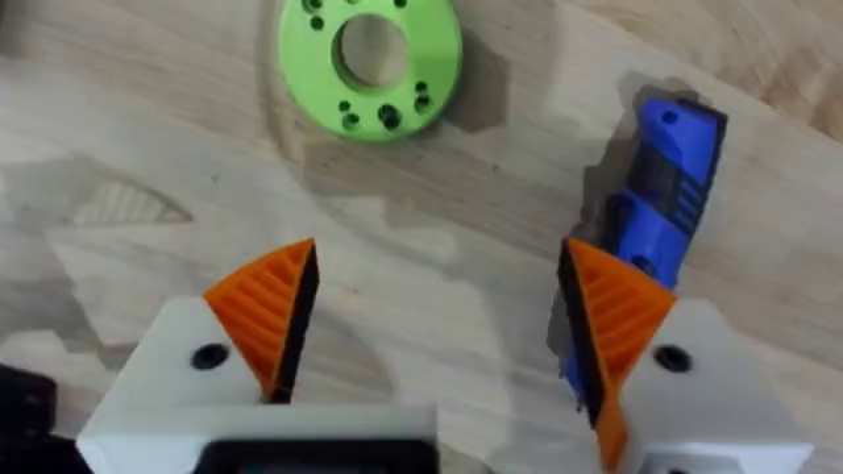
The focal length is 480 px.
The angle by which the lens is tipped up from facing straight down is 31 degrees.
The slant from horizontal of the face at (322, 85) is 2 degrees.
